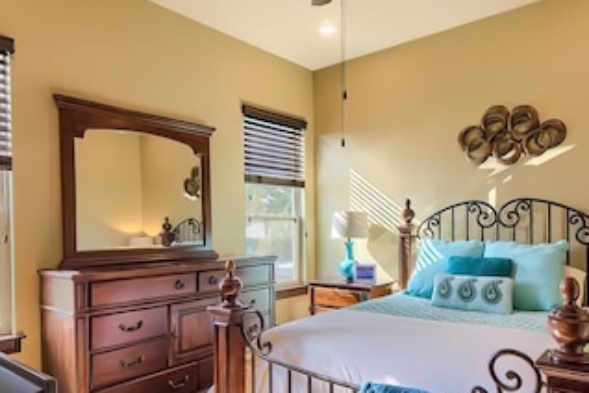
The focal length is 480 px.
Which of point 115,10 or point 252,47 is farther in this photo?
point 252,47

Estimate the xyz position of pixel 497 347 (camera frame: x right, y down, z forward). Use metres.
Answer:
(0.88, 0.66, 2.02)

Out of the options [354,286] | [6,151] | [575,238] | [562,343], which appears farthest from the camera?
[354,286]

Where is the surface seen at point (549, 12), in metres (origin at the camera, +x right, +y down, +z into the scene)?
(1.90, -1.36, 3.57)

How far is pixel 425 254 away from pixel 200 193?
1853 millimetres

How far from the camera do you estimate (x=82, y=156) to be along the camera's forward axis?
10.4 ft

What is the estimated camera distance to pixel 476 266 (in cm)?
311

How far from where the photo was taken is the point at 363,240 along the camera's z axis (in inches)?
181

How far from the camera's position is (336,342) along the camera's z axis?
2171 mm

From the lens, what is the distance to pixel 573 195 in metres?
3.39

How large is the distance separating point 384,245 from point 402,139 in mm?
978

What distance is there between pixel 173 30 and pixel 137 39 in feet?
1.11

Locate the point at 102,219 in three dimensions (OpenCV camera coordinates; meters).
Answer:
(-1.25, 0.16, 3.23)

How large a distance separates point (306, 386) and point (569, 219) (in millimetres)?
2408

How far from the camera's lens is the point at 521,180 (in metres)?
3.62

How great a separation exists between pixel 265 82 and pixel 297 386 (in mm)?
3068

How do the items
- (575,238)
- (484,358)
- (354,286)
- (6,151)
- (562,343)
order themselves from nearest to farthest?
1. (562,343)
2. (484,358)
3. (6,151)
4. (575,238)
5. (354,286)

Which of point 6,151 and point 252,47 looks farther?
point 252,47

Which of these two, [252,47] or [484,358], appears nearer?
[484,358]

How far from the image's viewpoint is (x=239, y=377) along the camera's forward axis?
2.41m

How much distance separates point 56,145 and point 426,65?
299cm

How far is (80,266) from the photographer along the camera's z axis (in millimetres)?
3057

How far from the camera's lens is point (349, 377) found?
2.00m
